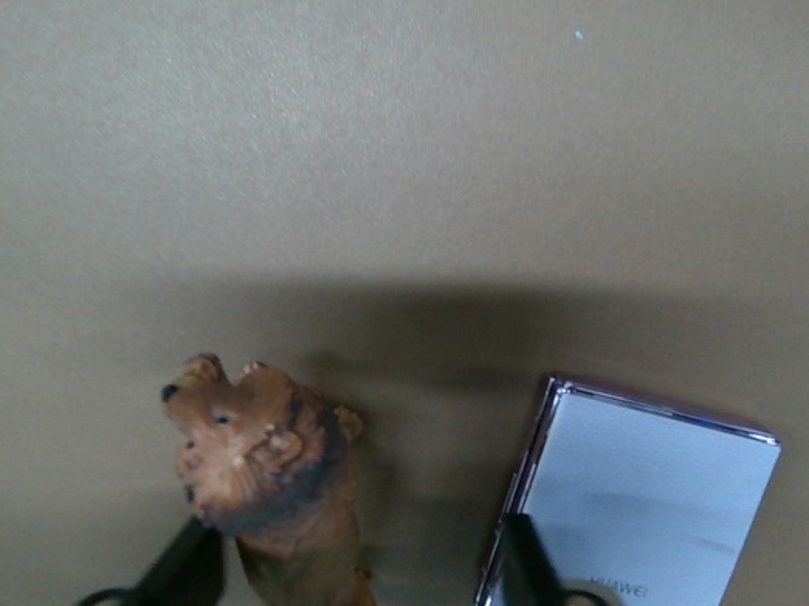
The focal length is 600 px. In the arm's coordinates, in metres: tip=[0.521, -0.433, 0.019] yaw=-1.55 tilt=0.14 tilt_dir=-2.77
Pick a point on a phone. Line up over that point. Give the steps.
Phone: pixel (637, 488)
Where the gripper would land: (362, 537)
Error right in the picture ≈ 0.083 m
Error up in the picture ≈ 0.003 m
Picture right, in the arm's axes = (cos(yaw), sin(yaw)) = (cos(-1.55), sin(-1.55)) = (0.021, -1.000)
Picture up, in the arm's axes = (-sin(yaw), cos(yaw)) = (1.000, 0.021)
Move = error right * picture right + error up * picture up = 0.083 * (0.021, -1.000) + 0.003 * (1.000, 0.021) = (0.005, -0.083) m
New position = tip + move = (0.521, -0.433) + (0.005, -0.083) = (0.526, -0.516) m
Length of the move = sqrt(0.005^2 + (-0.083)^2) = 0.083 m
Lined up to begin with (within 0.02 m)? 0.083 >= 0.02, so no
